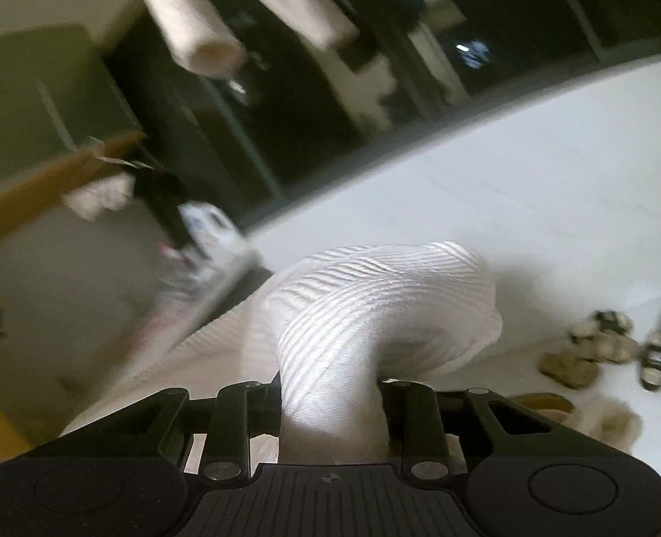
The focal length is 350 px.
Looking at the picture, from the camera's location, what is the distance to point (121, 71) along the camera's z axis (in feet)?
4.649

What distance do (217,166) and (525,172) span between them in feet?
4.243

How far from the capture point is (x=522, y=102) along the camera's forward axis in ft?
3.211

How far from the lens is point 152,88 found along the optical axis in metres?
1.420

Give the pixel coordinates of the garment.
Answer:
(372, 309)

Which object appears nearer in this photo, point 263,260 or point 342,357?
point 342,357

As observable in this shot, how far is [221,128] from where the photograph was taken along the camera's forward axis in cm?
143.8

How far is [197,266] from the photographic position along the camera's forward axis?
1.754 m

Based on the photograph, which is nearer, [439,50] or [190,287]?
[439,50]

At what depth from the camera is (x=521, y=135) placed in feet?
3.311

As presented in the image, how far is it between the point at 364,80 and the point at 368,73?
3.2 cm

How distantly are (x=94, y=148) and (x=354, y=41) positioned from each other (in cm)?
116.1

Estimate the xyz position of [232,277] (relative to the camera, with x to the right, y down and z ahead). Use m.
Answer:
(-0.394, 0.036, 1.395)

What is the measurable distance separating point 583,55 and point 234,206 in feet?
5.360

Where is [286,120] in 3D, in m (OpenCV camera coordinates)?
(-0.177, -0.602, 1.345)

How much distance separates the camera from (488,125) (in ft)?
3.396

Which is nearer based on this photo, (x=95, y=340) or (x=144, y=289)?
(x=95, y=340)

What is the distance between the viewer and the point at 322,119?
130.3cm
